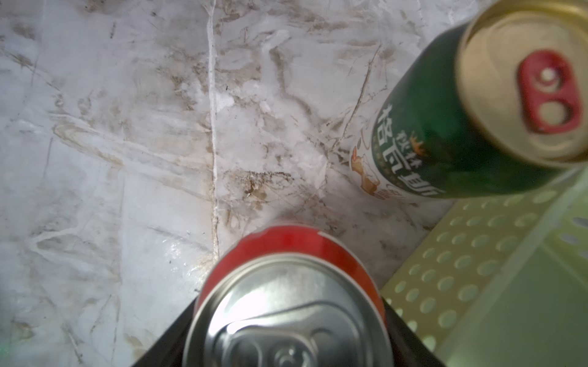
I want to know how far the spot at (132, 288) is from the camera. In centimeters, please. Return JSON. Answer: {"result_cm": 16.9}
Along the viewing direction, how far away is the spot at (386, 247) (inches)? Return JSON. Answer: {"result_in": 6.5}
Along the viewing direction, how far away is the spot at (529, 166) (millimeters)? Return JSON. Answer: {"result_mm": 62}
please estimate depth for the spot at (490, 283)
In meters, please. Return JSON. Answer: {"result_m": 0.086}
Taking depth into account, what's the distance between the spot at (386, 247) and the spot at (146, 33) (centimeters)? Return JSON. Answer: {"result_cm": 28.6}
